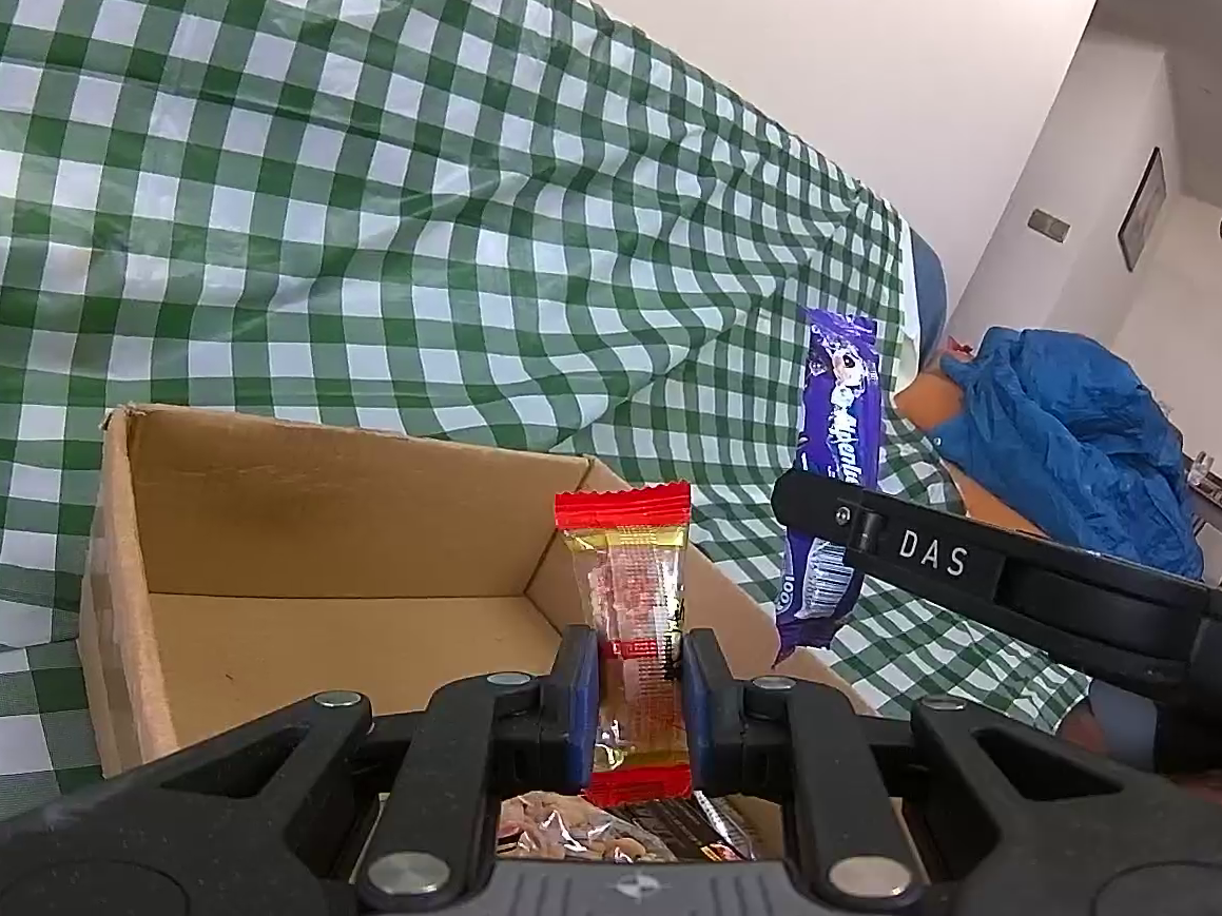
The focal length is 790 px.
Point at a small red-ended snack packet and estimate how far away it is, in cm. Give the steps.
Pixel: (631, 586)
Edges: (621, 491), (651, 799)
Apparent span = √((651 - 621)² + (799 - 491)²) = 309 px
True span ≈ 6.3 cm
Depth = focal length × true span / apparent span = 790 × 6.3 / 309 = 16.1 cm
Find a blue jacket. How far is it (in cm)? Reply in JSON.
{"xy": [1066, 439], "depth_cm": 110.1}
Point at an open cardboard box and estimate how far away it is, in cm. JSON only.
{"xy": [244, 554], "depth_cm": 34.1}
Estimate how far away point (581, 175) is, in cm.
71.5
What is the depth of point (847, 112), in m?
1.219
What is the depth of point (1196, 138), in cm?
288.4
